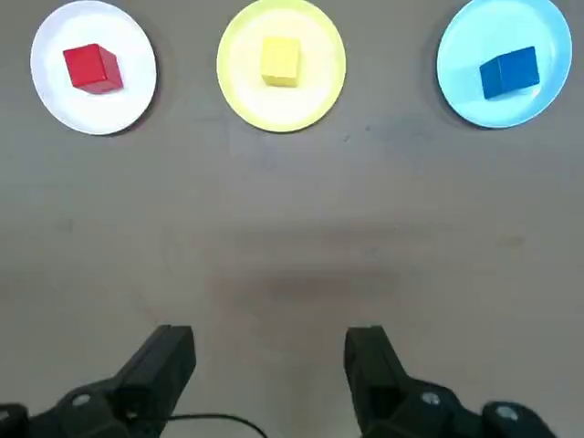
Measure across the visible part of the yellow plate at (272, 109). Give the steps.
Actual size ≈ 18.3 cm
Opposite edges: (217, 66), (345, 66)
Size in the image = 345 − 217 = 128 px
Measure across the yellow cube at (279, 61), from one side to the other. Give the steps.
Actual size ≈ 5.1 cm
Opposite edges: (261, 61), (299, 61)
Size in the image = 299 − 261 = 38 px
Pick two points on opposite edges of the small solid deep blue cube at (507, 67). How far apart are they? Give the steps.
Actual size ≈ 4.9 cm
Opposite edges: (503, 54), (514, 90)
Size in the image = √((514 − 503)² + (90 − 54)²) = 38 px
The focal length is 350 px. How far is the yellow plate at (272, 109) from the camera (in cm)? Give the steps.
Distance from the camera = focal length × actual size / size in the image = 350 × 18.3 / 128 = 50.0 cm
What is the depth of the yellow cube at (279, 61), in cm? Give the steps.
Distance from the camera = focal length × actual size / size in the image = 350 × 5.1 / 38 = 47.0 cm
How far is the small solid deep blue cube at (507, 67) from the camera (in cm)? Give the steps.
Distance from the camera = focal length × actual size / size in the image = 350 × 4.9 / 38 = 45.1 cm
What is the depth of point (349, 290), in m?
0.573
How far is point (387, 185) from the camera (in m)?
0.544
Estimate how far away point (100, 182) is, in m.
0.553
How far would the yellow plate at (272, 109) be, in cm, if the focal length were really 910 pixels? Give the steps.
Distance from the camera = focal length × actual size / size in the image = 910 × 18.3 / 128 = 130.1 cm
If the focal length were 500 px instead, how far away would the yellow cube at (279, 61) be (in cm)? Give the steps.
Distance from the camera = focal length × actual size / size in the image = 500 × 5.1 / 38 = 67.1 cm
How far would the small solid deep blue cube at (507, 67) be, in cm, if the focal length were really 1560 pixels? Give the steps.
Distance from the camera = focal length × actual size / size in the image = 1560 × 4.9 / 38 = 201.2 cm
